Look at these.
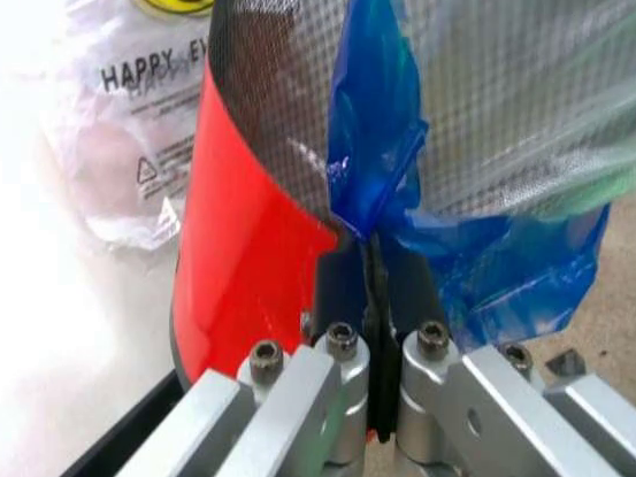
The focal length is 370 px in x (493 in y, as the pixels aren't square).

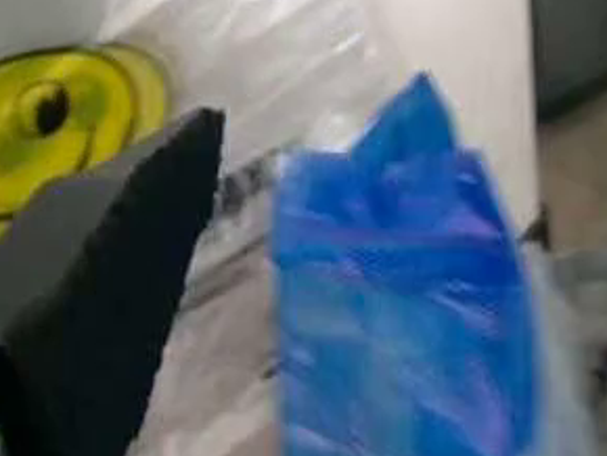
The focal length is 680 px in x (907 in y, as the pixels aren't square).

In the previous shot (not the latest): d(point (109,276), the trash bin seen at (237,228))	28.2 centimeters.
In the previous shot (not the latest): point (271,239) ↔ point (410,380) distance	9.5 centimeters.
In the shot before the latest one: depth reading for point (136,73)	33.4 centimeters.
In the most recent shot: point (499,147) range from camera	68.2 centimeters.
